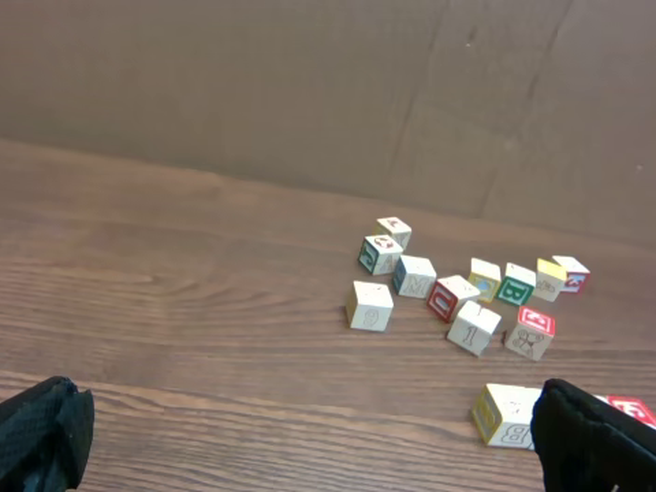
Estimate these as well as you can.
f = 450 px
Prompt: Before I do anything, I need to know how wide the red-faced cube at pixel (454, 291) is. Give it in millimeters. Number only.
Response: 40

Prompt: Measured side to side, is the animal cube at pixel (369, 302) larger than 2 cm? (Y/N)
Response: Y

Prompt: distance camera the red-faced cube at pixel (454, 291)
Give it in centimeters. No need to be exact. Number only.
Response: 40

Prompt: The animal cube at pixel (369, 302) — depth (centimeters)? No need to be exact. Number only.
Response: 36

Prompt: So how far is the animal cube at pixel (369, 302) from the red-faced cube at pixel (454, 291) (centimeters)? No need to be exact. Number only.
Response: 9

